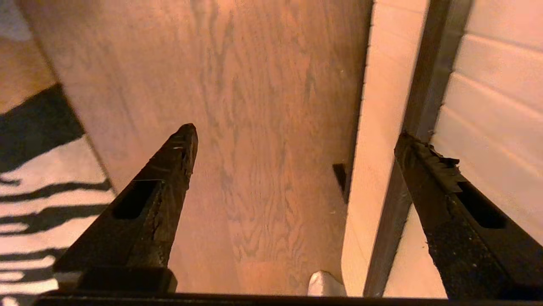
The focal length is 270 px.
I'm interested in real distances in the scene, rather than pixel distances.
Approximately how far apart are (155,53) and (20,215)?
46.0 centimetres

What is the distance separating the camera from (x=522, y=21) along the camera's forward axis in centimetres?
11.4

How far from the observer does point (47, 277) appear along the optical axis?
0.657 m

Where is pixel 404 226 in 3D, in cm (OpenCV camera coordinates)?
(11.3, 6.1, 23.1)

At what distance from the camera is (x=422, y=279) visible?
20.9 cm

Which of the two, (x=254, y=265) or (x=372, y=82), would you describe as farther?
(x=254, y=265)

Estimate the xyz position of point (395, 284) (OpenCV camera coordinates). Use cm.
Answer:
(11.7, 12.4, 25.8)

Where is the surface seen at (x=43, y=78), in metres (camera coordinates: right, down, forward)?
(-0.353, -0.116, 0.416)

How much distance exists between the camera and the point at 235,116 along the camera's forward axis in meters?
0.469

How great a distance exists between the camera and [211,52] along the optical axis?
1.347ft

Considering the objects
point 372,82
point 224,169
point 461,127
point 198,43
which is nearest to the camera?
point 461,127

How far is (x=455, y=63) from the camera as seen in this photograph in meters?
0.155

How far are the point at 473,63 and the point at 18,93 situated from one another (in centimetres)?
58.1

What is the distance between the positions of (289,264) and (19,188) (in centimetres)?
59.9

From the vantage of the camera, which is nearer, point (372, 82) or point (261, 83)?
point (372, 82)

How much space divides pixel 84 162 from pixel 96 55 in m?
0.205

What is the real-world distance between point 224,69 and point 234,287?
1.923 feet

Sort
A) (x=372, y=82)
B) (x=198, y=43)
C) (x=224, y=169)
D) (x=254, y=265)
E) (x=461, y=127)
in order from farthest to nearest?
(x=254, y=265) → (x=224, y=169) → (x=198, y=43) → (x=372, y=82) → (x=461, y=127)

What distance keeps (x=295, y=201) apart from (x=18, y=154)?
52.0cm

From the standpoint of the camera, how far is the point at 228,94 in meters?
0.446

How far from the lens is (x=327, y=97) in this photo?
0.457 metres

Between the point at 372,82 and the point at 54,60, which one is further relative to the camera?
the point at 54,60

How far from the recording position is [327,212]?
0.606 meters
